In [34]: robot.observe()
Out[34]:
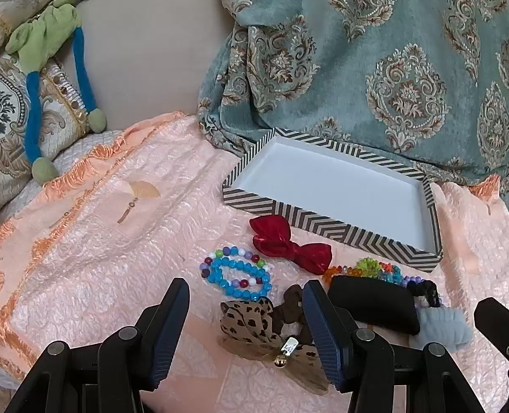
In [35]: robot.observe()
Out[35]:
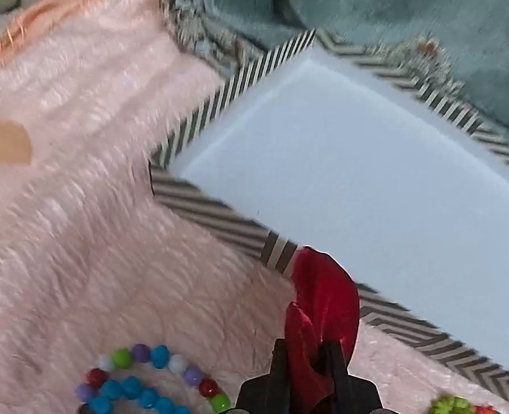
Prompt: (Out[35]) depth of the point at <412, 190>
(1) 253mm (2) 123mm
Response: 1

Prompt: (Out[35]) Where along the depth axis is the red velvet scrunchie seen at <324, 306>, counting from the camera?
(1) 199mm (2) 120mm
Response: 2

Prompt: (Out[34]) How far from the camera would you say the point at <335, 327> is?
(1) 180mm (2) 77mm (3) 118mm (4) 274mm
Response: 2

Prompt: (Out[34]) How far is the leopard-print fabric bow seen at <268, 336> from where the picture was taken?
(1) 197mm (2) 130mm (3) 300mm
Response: 1

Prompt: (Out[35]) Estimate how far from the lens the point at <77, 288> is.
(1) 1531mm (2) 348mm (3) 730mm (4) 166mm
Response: 4

